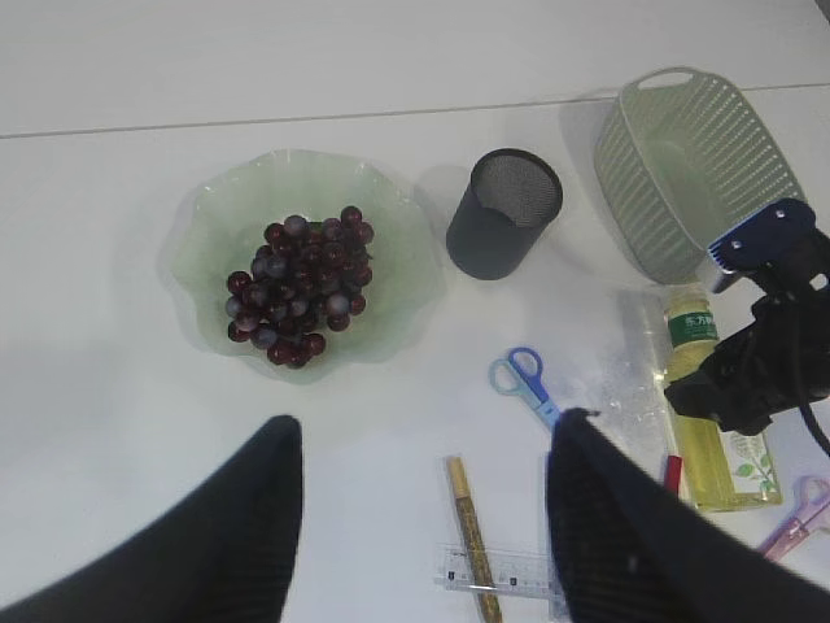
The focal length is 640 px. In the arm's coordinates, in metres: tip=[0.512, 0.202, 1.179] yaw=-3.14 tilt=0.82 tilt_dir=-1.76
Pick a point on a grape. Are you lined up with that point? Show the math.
Grape: at (237, 279)
Spot straight below the gripper: (310, 554)
Error right in the image ~ -0.074 m
Error up in the image ~ 0.189 m
Image right, in the arm's axes = (cos(yaw), sin(yaw)) = (cos(-3.14), sin(-3.14)) = (-1.000, -0.002)
Image up, in the arm's axes = (-sin(yaw), cos(yaw)) = (0.002, -1.000)
Move = error right * image right + error up * image up = -0.074 * (-1.000, -0.002) + 0.189 * (0.002, -1.000) = (0.074, -0.189) m
Goal = tip + move = (0.512, 0.202) + (0.074, -0.189) = (0.586, 0.013) m
Distance to move = sqrt(0.074**2 + (-0.189)**2) = 0.203 m
Lined up (within 0.02 m)? 0.203 >= 0.02, so no
